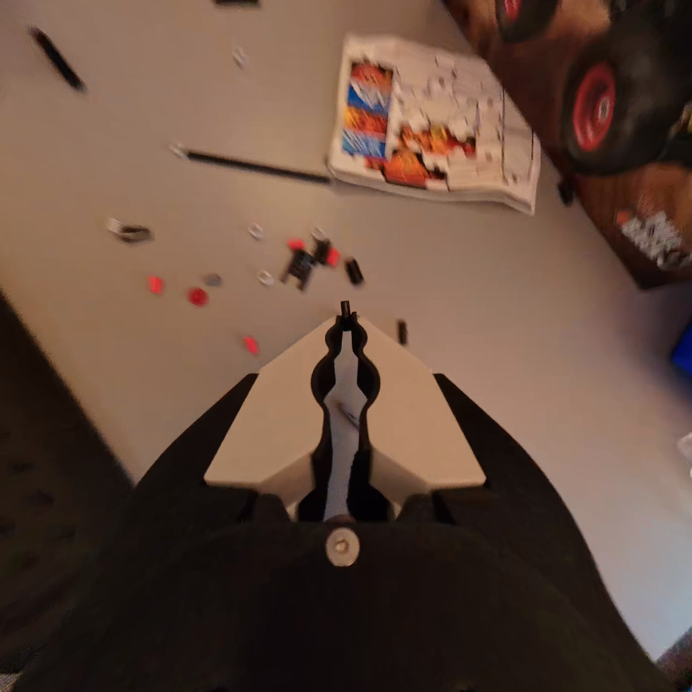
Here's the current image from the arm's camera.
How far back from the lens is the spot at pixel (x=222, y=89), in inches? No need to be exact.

About 8in

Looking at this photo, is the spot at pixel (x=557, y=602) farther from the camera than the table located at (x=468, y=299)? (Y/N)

N

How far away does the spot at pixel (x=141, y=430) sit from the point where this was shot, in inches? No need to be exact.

About 7in

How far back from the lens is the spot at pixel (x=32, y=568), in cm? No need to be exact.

About 15cm

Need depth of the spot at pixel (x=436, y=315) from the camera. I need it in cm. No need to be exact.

About 19cm

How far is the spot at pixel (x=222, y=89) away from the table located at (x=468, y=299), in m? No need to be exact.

About 0.22m

